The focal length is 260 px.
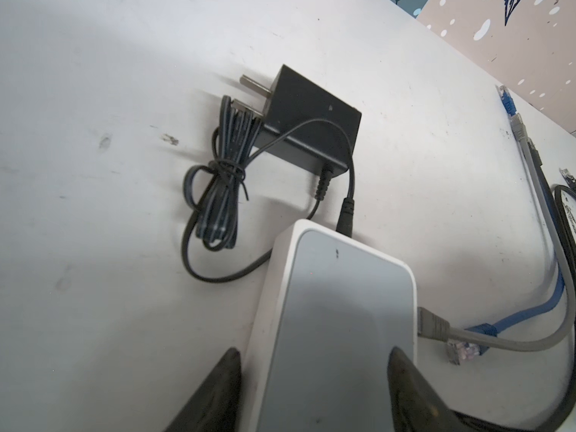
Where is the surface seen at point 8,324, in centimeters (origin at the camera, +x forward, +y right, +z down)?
(8.4, -8.1, 3.0)

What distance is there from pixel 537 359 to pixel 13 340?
0.301 m

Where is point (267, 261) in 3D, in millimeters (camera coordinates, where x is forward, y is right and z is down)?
(122, -9, 20)

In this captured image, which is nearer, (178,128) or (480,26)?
(178,128)

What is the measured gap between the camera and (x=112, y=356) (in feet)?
0.296

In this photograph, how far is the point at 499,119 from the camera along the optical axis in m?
0.329

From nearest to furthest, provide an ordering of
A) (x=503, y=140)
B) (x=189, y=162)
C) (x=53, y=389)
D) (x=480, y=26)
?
1. (x=53, y=389)
2. (x=189, y=162)
3. (x=503, y=140)
4. (x=480, y=26)

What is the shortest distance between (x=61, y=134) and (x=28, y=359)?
72 millimetres

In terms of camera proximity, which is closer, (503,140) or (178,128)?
(178,128)

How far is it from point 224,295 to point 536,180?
0.405 meters

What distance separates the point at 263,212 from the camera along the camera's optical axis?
130mm

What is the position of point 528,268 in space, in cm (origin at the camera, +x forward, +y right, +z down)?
(22.6, 23.3, 4.7)

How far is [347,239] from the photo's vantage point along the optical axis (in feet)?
0.350

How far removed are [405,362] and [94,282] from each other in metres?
0.107

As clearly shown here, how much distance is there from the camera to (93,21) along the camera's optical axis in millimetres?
127

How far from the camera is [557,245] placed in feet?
0.846

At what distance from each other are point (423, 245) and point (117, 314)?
0.565ft

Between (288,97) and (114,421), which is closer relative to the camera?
(114,421)

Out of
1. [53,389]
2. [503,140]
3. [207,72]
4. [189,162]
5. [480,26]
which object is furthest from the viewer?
[480,26]

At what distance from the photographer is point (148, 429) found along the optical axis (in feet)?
0.287

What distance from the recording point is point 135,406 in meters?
0.088

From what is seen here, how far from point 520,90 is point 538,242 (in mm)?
379

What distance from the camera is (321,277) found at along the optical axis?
0.319 feet
